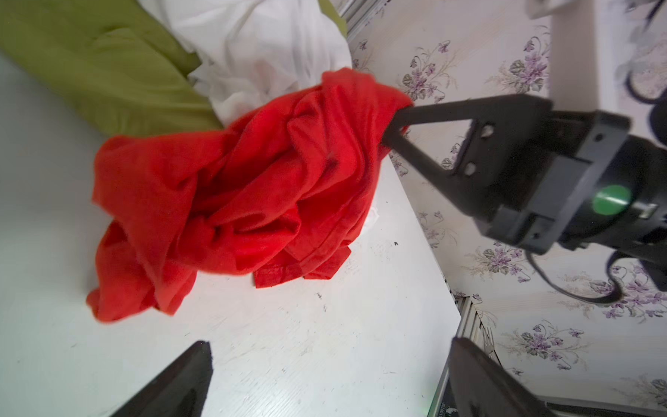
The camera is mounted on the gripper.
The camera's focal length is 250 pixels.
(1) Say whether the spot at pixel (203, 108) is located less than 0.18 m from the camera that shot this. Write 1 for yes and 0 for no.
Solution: 0
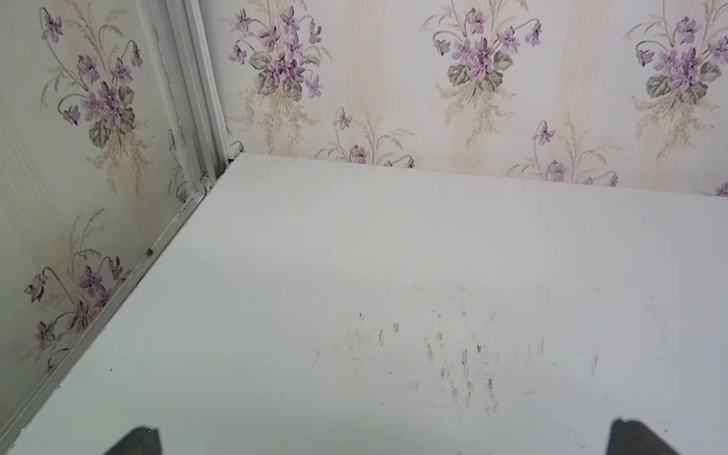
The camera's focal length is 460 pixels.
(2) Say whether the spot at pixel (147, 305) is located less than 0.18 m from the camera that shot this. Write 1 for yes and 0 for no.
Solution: 0
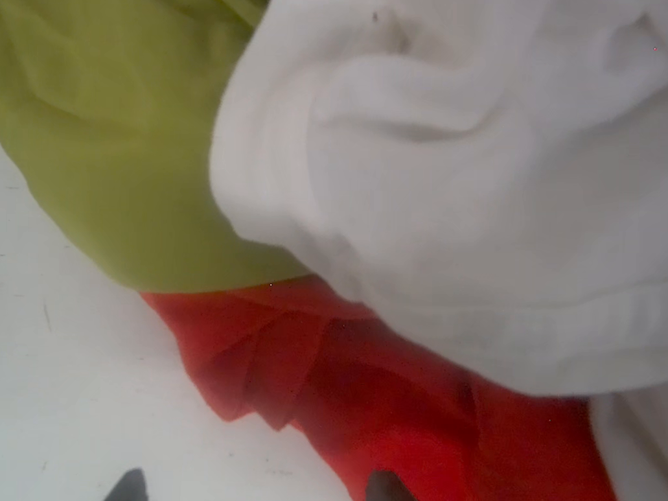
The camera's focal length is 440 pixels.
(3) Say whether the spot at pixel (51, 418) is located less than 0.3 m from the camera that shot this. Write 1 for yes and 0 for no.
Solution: 1
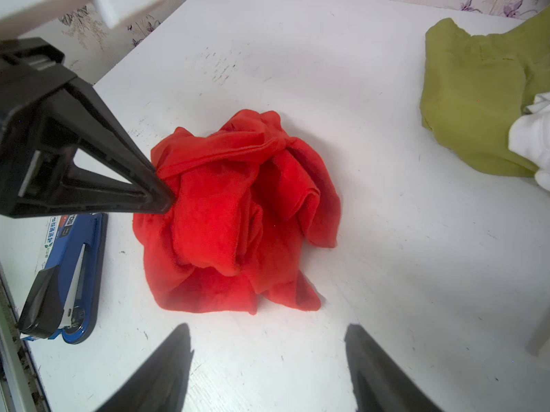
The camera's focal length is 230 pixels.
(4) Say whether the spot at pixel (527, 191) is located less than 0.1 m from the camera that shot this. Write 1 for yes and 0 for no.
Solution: 0
